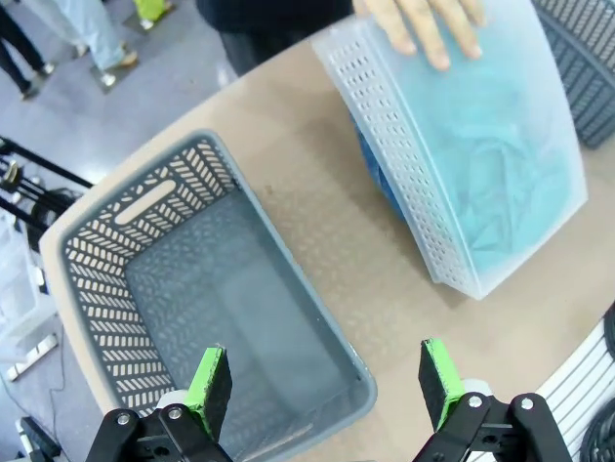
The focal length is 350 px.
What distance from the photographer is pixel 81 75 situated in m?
1.82

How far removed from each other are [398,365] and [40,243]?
57.6 centimetres

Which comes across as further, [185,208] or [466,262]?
[185,208]

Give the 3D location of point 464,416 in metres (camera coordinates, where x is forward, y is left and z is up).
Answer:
(0.081, -0.042, -0.050)

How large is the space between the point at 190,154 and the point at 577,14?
0.68 metres

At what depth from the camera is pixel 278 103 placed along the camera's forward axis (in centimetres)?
48.2

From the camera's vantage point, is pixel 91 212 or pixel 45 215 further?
pixel 45 215

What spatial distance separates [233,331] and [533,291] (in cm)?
36.5

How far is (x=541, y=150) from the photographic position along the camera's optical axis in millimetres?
293

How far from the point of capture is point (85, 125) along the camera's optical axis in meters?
1.67

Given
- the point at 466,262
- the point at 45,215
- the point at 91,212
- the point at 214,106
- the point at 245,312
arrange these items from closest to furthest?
the point at 466,262 < the point at 91,212 < the point at 245,312 < the point at 214,106 < the point at 45,215

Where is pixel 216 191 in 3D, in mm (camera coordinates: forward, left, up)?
(429, 113, 48)

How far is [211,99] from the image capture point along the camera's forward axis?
19.75 inches

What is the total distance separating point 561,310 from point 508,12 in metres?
0.34

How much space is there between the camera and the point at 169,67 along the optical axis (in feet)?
5.53

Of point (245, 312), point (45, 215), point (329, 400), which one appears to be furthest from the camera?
point (45, 215)

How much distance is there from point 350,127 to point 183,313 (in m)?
0.32

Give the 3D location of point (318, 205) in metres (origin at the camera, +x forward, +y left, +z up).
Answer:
(0.433, -0.014, 0.031)

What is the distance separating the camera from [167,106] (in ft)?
5.24

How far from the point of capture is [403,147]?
273 mm

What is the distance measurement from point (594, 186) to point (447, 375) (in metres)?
0.48

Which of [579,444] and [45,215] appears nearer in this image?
[579,444]

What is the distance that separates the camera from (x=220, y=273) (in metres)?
0.42
